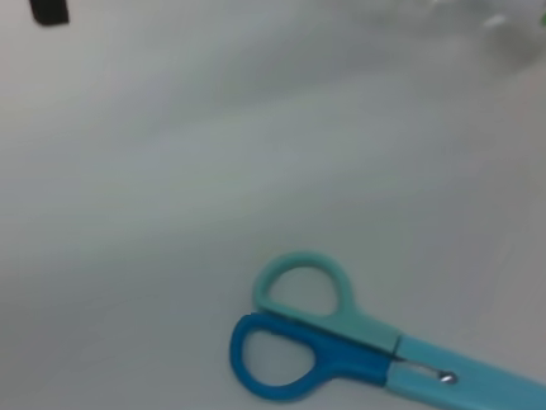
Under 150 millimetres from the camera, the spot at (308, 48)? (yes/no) No
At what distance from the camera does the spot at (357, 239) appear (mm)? About 276 millimetres.
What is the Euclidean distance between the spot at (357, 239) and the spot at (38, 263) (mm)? About 125 millimetres.
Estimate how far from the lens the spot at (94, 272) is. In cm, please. The spot at (94, 272) sits about 29.3 centimetres away.
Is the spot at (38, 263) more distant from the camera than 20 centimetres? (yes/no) Yes
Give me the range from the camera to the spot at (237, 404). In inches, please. It's about 10.2 inches away.
